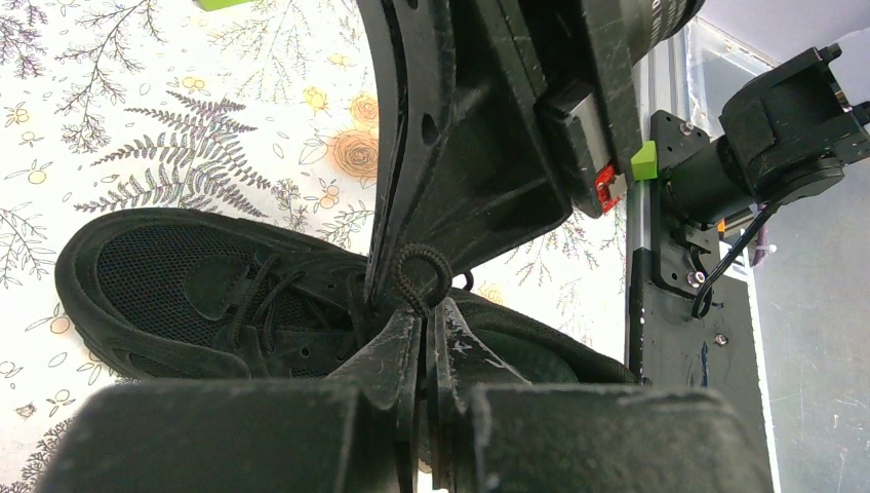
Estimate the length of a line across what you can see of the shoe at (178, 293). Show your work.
Physical size ≈ 12.2 cm
Opposite edges: (58, 293), (347, 293)
Size in pixels = 347 - 58 = 289 px
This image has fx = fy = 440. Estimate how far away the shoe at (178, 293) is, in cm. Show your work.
Depth = focal length × physical size / size in pixels = 440 × 12.2 / 289 = 18.6 cm
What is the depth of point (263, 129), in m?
0.305
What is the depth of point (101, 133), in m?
0.267
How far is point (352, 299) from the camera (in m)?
0.193
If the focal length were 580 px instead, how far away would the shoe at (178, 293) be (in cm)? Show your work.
Depth = focal length × physical size / size in pixels = 580 × 12.2 / 289 = 24.5 cm
